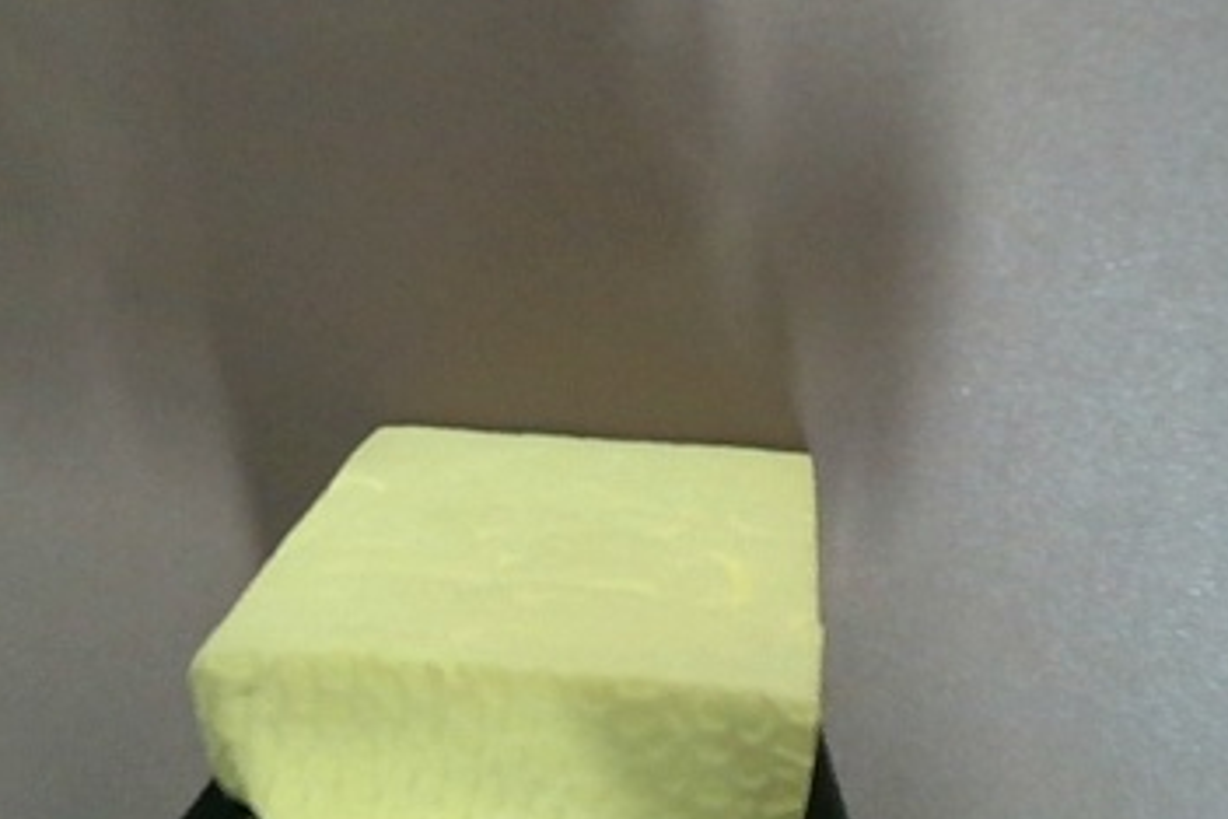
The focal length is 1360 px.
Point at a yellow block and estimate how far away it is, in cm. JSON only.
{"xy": [509, 698], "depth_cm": 11.8}
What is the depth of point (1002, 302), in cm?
16.6
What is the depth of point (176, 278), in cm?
18.0
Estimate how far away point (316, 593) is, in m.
0.130
